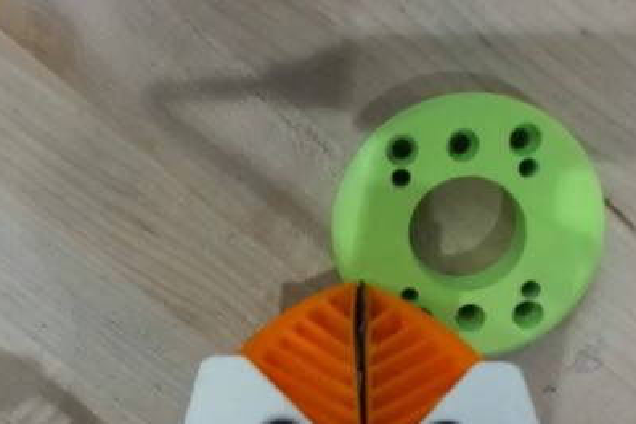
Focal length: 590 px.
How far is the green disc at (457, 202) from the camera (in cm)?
19.4
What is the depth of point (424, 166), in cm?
18.8
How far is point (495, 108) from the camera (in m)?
0.18
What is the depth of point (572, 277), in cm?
19.5
